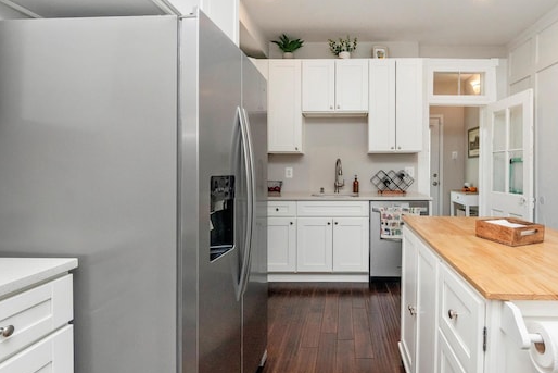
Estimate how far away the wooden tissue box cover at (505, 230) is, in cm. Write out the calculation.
Edge pixels: (475, 231), (544, 231)
True size ≈ 29.3 cm
Size in pixels = 544 - 475 = 69 px
Focal length ≈ 340 px
Distance from the camera = focal length * true size / size in pixels = 340 * 29.3 / 69 = 144.4 cm
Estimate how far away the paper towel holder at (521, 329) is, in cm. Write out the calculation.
Edge pixels: (503, 303), (543, 352)
True size ≈ 14.6 cm
Size in pixels = sqrt((543 - 503)^2 + (352 - 303)^2) = 63 px
Distance from the camera = focal length * true size / size in pixels = 340 * 14.6 / 63 = 78.8 cm
